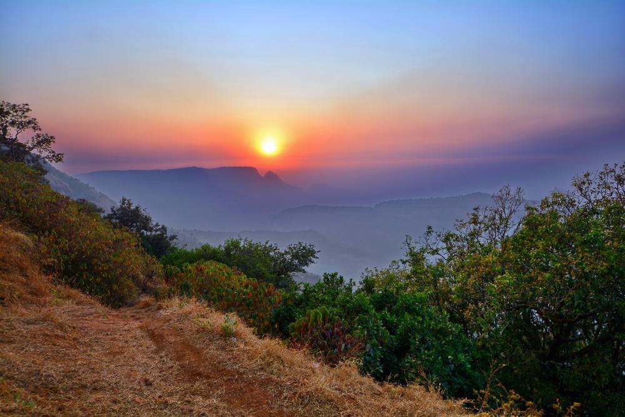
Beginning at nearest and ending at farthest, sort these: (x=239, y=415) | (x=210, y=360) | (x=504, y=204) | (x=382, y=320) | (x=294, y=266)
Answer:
(x=239, y=415) < (x=210, y=360) < (x=382, y=320) < (x=504, y=204) < (x=294, y=266)

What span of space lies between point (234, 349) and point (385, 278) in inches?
470

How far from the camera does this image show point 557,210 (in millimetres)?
13406

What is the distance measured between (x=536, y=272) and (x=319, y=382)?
8.00 m

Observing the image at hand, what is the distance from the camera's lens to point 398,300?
9.38m

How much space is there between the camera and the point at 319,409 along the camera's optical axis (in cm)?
528

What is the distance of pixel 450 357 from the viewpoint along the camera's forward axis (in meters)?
7.43

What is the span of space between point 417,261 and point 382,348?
37.1 feet

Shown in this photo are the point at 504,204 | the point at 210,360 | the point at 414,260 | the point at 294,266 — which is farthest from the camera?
the point at 294,266

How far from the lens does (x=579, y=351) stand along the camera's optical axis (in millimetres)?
10391

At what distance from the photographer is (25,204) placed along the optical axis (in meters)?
12.2

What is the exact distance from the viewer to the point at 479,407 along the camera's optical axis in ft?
22.5

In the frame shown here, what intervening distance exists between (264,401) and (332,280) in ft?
17.5

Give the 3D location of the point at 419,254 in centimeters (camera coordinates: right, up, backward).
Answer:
(576, -250, -1811)

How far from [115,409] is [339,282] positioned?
6761 millimetres

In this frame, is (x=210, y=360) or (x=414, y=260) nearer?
(x=210, y=360)

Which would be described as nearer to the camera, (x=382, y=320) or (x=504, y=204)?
(x=382, y=320)

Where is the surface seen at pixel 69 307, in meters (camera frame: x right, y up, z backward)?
(-6.34, -2.60, -8.75)

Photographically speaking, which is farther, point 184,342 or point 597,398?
point 597,398

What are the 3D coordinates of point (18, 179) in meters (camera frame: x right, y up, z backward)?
(-12.33, 1.21, -14.05)

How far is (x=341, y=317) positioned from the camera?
26.9 feet

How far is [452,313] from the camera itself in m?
12.8

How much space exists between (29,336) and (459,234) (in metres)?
19.4
